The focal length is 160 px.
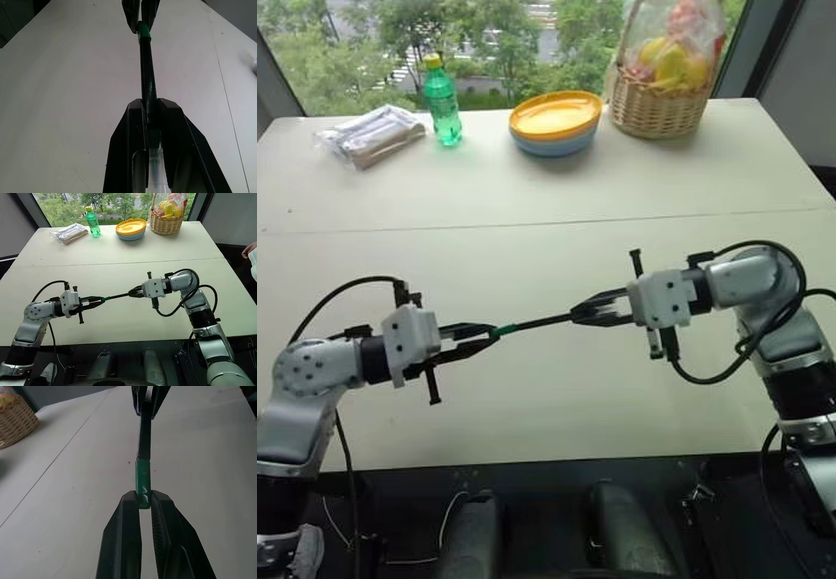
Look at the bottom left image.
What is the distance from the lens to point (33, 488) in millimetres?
282

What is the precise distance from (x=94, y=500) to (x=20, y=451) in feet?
1.112

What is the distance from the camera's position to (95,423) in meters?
0.405

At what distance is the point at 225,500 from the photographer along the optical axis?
0.531ft

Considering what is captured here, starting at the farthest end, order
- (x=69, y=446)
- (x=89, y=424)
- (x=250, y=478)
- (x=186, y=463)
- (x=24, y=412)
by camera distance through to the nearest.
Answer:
(x=24, y=412) → (x=89, y=424) → (x=69, y=446) → (x=186, y=463) → (x=250, y=478)

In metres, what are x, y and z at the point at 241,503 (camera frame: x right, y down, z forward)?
(0.112, 0.020, 0.155)

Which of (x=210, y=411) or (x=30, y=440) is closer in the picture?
(x=210, y=411)

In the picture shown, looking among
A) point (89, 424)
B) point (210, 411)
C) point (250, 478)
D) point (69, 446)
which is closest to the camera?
point (250, 478)

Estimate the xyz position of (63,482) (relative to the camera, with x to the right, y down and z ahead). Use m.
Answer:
(-0.111, -0.002, 0.268)

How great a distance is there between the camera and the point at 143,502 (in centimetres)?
9.6

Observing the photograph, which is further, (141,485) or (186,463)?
(186,463)

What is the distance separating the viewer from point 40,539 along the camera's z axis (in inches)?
7.73

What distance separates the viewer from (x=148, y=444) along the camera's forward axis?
11.4 centimetres

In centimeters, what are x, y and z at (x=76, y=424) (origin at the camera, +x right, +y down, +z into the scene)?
(-14.6, -16.5, 44.0)

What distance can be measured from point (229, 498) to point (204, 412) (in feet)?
0.630

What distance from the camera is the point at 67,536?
18.9 cm

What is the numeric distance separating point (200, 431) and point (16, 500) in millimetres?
329

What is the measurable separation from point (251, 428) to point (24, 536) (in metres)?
0.346

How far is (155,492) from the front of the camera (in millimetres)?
93

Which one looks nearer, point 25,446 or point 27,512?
point 27,512

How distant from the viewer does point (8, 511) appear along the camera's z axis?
257 mm

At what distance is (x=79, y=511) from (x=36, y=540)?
63 millimetres

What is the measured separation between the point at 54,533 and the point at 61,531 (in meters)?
0.010
